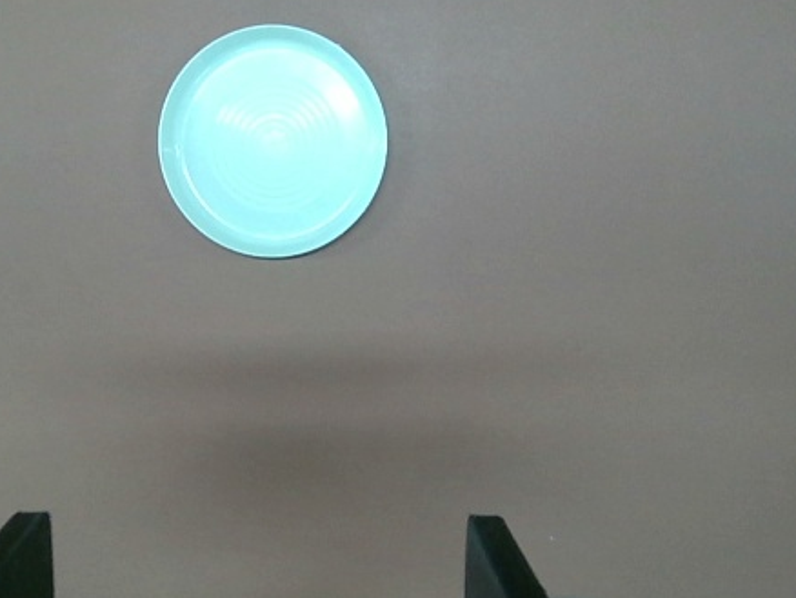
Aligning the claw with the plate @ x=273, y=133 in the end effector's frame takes 0.7 inches to the left and 5.2 inches up.
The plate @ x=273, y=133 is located 17.5 inches from the end effector's fingertips.
